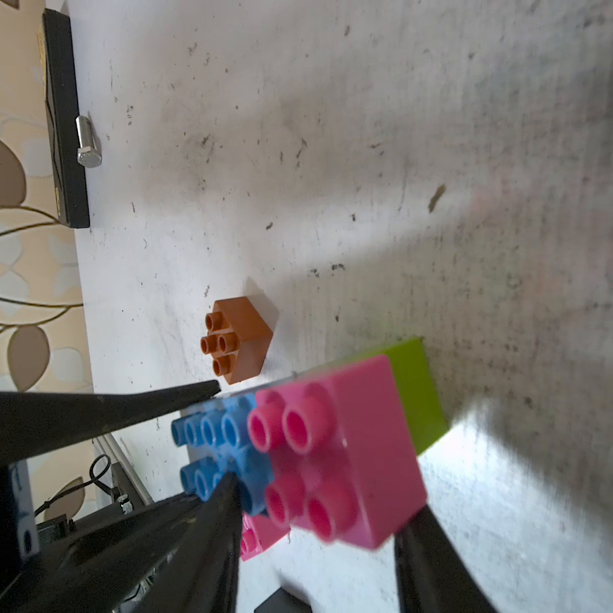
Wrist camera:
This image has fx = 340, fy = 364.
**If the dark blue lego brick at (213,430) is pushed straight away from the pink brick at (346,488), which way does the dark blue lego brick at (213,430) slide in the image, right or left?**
Left

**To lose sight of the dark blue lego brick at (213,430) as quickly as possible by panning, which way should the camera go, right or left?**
Right

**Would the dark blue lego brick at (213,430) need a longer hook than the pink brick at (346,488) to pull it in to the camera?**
Yes

